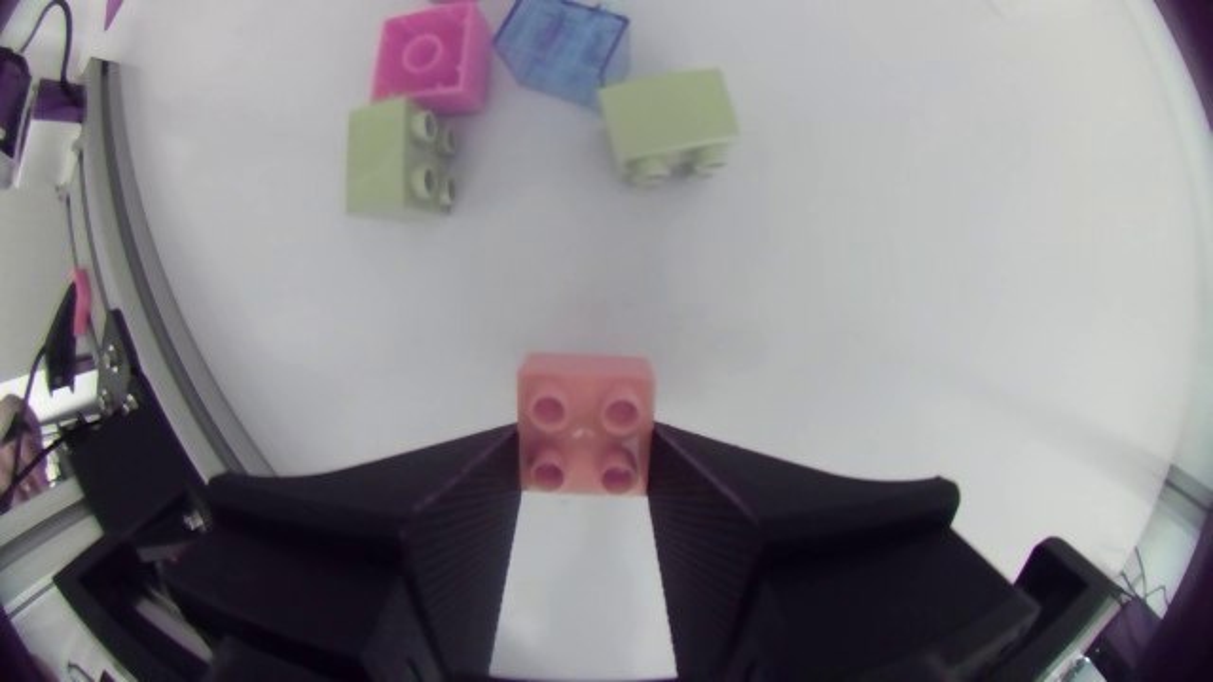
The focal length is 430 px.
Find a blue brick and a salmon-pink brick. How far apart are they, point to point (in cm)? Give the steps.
Blue brick: at (565, 38), depth ≈ 9.3 cm
Salmon-pink brick: at (590, 421), depth ≈ 9.3 cm
Offset in the image plane ≈ 9.4 cm
Depth offset = 9.3 - 9.3 = 0.0 cm
Straight-line distance = √(offset in the image plane² + depth offset²) = √(9.4² + 0.0²) = 9.4 cm
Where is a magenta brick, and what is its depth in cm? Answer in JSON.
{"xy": [434, 53], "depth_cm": 10.8}
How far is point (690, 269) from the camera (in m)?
0.127
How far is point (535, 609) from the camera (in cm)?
15.1
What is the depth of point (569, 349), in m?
0.134
